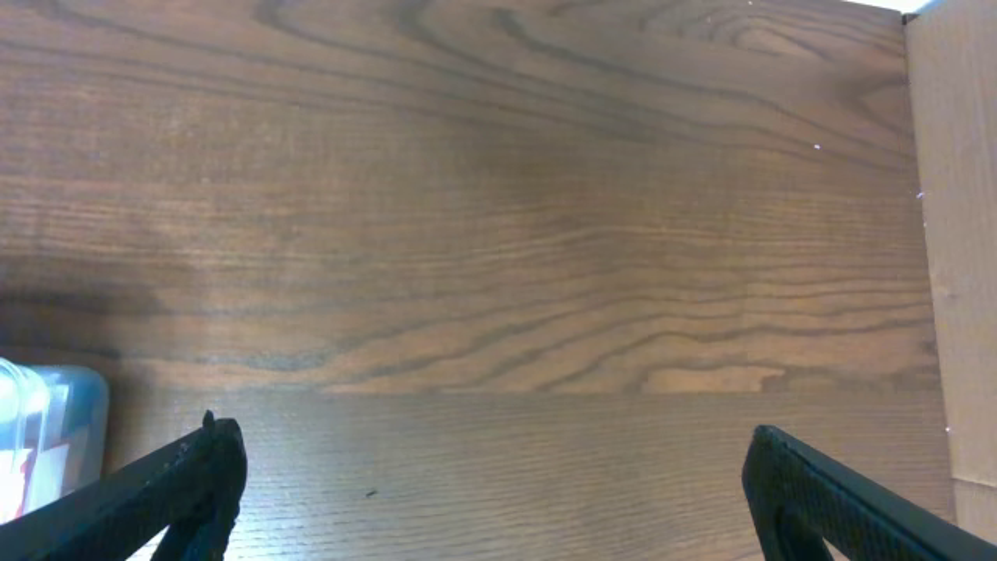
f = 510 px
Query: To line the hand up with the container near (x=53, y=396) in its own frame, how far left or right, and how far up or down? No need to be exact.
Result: 8 in to the left, 3 in down
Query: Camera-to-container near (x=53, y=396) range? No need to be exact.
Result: 10 in
